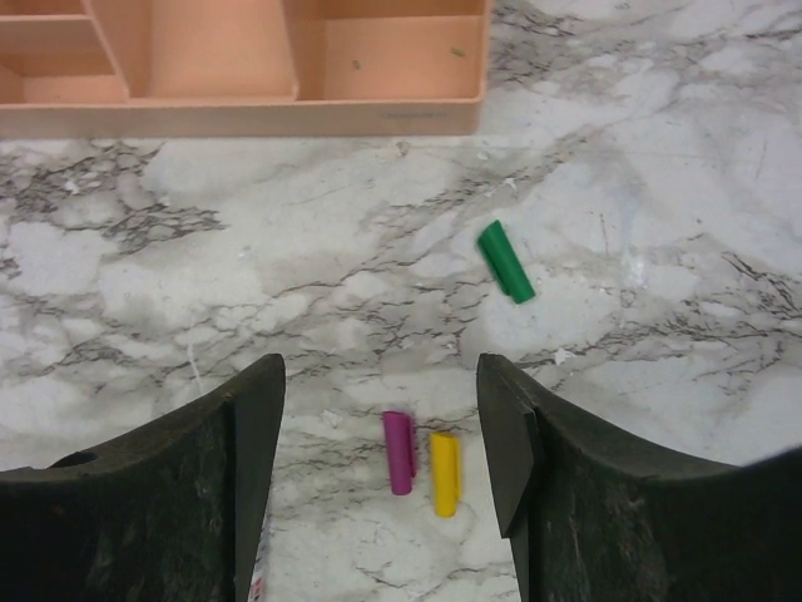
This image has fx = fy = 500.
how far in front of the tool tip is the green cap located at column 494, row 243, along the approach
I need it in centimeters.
9.4 centimeters
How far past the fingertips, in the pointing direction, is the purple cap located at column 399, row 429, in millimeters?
27 millimeters
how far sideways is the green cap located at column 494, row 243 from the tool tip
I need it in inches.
right by 2.1 inches
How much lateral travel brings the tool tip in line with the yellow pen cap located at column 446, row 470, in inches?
right by 1.1 inches
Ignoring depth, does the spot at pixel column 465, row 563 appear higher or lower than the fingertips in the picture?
lower
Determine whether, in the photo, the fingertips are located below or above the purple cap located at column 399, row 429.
above
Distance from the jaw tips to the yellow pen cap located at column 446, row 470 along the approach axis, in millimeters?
10 millimeters
